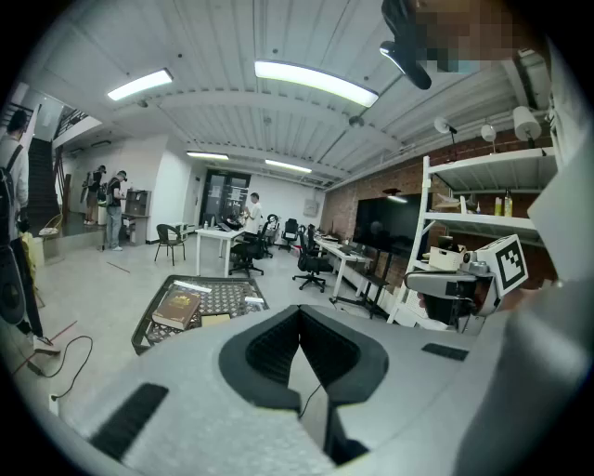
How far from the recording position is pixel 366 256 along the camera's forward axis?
8.192 ft

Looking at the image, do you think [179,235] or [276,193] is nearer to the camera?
[179,235]

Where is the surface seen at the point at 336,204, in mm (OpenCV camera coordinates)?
(1289, -1024, 4380)

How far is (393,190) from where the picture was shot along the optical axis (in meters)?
1.61

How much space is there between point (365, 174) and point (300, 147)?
1660 millimetres

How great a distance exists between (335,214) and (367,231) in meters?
2.45

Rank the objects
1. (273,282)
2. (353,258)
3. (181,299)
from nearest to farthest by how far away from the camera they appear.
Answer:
(181,299) < (353,258) < (273,282)

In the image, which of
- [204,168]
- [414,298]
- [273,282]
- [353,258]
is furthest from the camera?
[204,168]

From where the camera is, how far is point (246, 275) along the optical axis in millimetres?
2444

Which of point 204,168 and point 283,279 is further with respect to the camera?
point 204,168

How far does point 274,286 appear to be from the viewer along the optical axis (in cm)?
229.4

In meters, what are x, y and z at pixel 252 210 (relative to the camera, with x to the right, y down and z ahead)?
(-0.896, -0.537, 2.791)

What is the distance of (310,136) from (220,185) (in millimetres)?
4100

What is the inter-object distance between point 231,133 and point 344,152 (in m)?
2.65

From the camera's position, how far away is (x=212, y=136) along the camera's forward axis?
273.4cm

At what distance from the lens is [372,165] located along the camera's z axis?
2939 mm

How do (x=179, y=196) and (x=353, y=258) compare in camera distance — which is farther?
(x=179, y=196)

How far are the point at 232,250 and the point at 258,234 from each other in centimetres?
77.0

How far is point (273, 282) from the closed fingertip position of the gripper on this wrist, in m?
2.52

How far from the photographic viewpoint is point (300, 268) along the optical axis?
248.1cm

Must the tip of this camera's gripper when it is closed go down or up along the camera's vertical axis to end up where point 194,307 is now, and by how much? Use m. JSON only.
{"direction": "down", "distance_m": 0.276}

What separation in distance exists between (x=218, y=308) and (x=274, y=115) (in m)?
2.82

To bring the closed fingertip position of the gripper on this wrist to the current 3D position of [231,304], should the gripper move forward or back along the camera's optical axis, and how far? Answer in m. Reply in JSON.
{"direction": "forward", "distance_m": 0.589}

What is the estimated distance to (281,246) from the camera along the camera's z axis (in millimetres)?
5391

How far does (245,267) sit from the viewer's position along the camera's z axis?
251.0 centimetres

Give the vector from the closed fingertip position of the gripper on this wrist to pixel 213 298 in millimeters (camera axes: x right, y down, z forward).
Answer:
(-486, 304, 588)

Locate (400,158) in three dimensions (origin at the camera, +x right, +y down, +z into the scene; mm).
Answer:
(1691, -1272, 1802)
